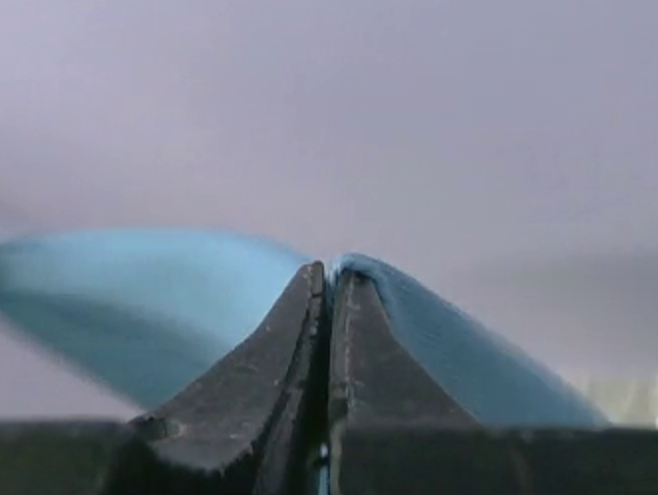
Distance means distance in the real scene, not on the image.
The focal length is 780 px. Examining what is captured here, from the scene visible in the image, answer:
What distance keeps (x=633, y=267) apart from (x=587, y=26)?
22.0 centimetres

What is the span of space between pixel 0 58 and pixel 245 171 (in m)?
0.215

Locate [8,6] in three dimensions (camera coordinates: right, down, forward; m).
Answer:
(-0.230, -0.173, 0.556)

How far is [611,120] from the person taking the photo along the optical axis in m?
0.433

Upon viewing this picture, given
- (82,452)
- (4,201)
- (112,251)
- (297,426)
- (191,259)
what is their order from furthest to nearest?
(4,201) > (112,251) > (191,259) > (297,426) > (82,452)

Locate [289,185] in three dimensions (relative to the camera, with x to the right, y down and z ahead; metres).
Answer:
(-0.031, -0.050, 0.621)

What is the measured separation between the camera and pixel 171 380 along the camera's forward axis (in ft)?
1.192

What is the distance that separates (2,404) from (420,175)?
22.22 inches

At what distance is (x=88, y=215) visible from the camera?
0.824 m

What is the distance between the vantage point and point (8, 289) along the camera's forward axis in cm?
40.6

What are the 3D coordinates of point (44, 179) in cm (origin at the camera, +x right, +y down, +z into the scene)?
(-28.3, -6.8, 78.6)

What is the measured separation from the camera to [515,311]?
655mm

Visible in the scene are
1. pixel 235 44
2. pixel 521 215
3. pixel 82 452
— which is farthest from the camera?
pixel 521 215

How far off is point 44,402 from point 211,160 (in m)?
0.420

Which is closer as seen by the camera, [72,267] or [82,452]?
[82,452]

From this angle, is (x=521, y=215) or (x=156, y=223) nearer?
(x=521, y=215)

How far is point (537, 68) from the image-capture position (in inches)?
16.56

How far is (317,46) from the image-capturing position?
0.472m

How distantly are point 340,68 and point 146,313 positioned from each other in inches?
8.24

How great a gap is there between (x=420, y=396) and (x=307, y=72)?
16.97 inches

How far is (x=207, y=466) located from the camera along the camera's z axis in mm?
42

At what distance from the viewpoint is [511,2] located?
389 millimetres

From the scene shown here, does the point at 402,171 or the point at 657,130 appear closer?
the point at 657,130
